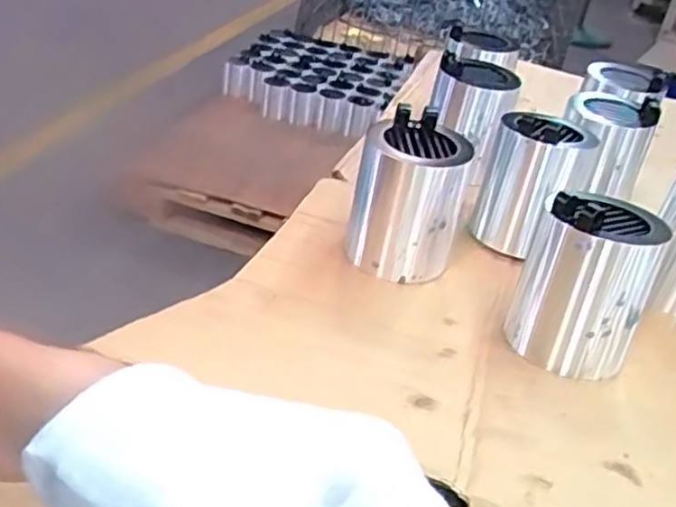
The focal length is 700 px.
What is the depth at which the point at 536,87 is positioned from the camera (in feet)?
3.69

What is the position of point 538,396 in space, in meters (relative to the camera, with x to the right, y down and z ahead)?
(0.127, 0.091, 0.441)

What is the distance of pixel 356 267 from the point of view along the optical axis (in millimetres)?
589

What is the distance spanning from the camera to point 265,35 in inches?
107.57

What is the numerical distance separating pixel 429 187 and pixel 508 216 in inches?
4.90

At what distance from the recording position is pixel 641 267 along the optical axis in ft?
1.51

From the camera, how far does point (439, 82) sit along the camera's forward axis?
0.73 m

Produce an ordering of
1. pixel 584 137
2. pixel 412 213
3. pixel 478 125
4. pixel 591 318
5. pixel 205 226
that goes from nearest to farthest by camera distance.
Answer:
pixel 591 318 → pixel 412 213 → pixel 584 137 → pixel 478 125 → pixel 205 226

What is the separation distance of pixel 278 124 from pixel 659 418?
203.6cm

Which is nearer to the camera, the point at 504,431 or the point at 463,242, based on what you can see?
the point at 504,431

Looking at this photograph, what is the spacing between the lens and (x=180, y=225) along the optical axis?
79.78 inches

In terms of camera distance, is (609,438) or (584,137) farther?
(584,137)

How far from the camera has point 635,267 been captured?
1.509 ft

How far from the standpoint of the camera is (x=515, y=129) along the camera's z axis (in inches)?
24.10

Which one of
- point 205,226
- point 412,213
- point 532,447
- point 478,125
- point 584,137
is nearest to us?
point 532,447

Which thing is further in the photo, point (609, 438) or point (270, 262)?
point (270, 262)

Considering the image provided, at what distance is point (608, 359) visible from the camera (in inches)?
19.35

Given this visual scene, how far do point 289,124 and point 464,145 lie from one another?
1799 millimetres

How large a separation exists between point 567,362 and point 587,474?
5.97 inches

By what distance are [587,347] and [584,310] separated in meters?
0.03

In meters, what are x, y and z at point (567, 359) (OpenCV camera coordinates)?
(0.163, 0.075, 0.494)

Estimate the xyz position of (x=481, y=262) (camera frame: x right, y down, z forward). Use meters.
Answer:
(0.134, 0.009, 0.649)

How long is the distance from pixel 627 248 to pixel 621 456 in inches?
5.49
